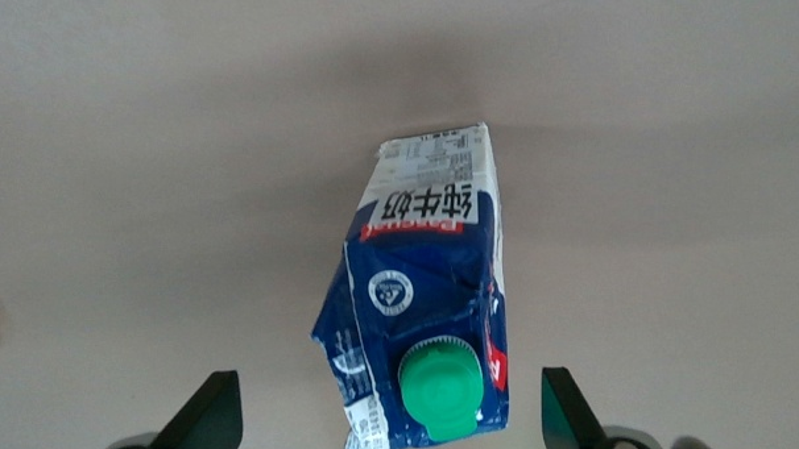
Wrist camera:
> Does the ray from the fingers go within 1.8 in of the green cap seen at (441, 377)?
yes
